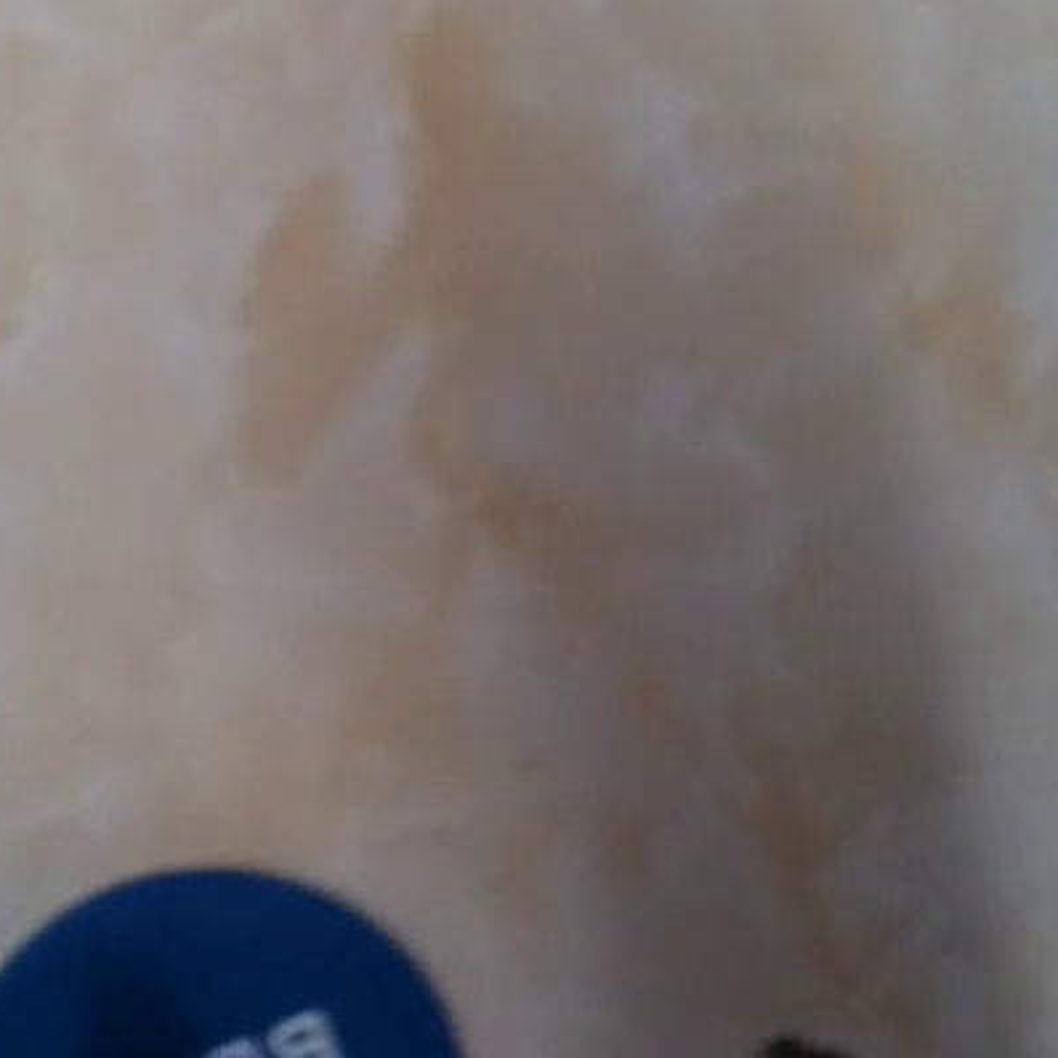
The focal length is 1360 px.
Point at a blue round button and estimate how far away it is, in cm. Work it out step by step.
Location: (184, 963)
Edges: (9, 963), (413, 963)
Span in pixels = 413 - 9 = 404 px
True span ≈ 3.7 cm
Distance from the camera = focal length · true span / span in pixels = 1360 · 3.7 / 404 = 12.5 cm
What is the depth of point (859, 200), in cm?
13.9
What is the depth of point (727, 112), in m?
0.137
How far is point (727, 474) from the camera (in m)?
0.133
